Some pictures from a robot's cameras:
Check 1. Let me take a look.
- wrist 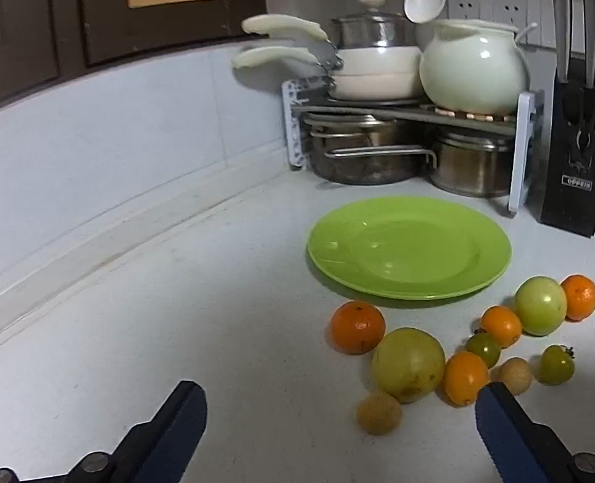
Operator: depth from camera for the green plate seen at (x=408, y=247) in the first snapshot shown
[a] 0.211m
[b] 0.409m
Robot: [b] 0.409m
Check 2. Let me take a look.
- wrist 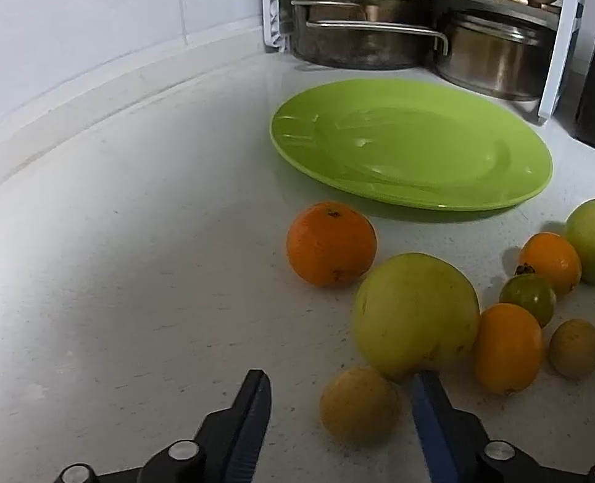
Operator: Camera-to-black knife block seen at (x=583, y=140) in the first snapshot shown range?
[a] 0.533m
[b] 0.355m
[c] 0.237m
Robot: [b] 0.355m
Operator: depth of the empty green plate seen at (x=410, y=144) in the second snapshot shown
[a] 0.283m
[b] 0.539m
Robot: [a] 0.283m
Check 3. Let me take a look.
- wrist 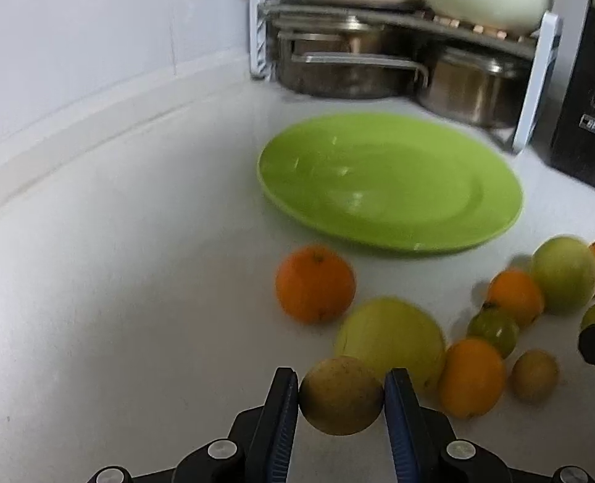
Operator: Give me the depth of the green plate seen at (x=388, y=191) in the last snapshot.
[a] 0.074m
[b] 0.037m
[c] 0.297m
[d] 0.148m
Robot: [c] 0.297m
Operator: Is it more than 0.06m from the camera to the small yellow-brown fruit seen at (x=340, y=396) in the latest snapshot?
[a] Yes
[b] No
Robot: [a] Yes
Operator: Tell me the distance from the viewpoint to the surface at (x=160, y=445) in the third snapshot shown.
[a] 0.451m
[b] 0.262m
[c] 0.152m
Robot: [c] 0.152m
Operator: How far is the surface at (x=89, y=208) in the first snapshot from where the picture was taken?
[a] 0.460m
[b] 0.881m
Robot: [a] 0.460m
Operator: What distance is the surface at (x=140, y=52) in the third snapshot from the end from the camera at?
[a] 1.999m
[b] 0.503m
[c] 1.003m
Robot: [b] 0.503m
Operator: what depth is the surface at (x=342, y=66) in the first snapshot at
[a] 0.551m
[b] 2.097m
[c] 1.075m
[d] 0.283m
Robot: [a] 0.551m
